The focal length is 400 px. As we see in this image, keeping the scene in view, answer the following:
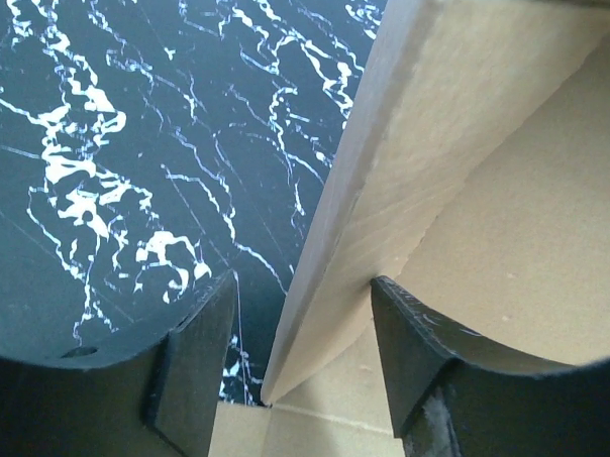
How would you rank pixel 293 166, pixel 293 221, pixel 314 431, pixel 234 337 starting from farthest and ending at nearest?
pixel 293 166 → pixel 293 221 → pixel 234 337 → pixel 314 431

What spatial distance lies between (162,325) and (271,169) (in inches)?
7.82

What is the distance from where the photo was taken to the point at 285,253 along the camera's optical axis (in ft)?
0.792

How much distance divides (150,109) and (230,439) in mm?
231

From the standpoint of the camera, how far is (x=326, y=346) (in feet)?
0.589

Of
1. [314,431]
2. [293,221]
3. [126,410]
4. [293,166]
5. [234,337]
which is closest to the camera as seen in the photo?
[126,410]

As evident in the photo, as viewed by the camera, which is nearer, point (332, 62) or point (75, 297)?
point (75, 297)

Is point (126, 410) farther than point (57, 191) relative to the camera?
No

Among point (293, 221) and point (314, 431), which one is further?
point (293, 221)

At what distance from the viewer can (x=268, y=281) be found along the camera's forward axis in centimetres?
22.7

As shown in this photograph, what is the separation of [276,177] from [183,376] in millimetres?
198

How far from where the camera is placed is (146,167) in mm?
258

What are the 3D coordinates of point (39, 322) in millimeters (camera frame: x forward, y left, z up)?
(189, 128, -45)

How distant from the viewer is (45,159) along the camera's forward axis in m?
0.245

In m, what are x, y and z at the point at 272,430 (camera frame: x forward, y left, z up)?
(0.181, 0.015, -0.094)

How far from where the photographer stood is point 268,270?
0.761 ft

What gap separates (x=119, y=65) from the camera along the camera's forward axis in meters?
0.314

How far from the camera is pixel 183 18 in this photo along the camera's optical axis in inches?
14.73

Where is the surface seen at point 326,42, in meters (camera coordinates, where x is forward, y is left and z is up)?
(0.403, -0.022, 0.190)

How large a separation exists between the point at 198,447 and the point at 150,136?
223mm

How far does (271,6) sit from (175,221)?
0.302 meters

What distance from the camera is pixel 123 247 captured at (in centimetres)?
22.1

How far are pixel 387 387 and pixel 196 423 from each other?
0.193 ft
